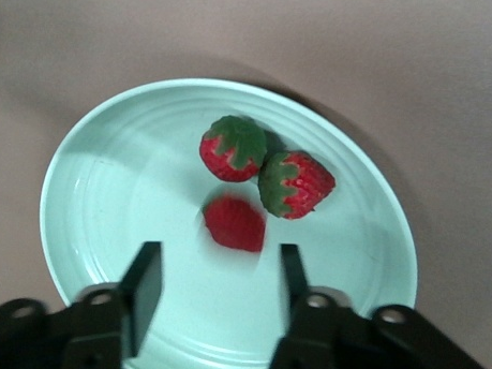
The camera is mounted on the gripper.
What translation, sideways and vertical only, points the jaws at the pale mint-green round shallow plate located at [129, 182]? In inches, please. Reply in plain English.
Jog 2.2 inches left and 0.9 inches up.
Is the strawberry located at [296, 182] on the gripper's right or left side? Reply in plain English.
I'm going with right.
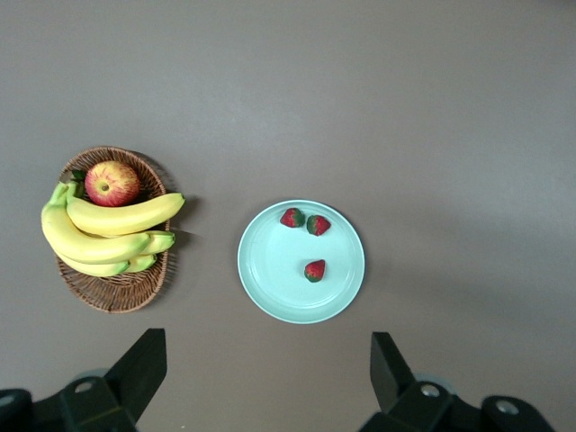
What translation, sideways and vertical only, points the jaws at the strawberry located at [292, 218]? In inches, please. Reply in plain English.
Jog 0.5 inches right and 1.3 inches up.
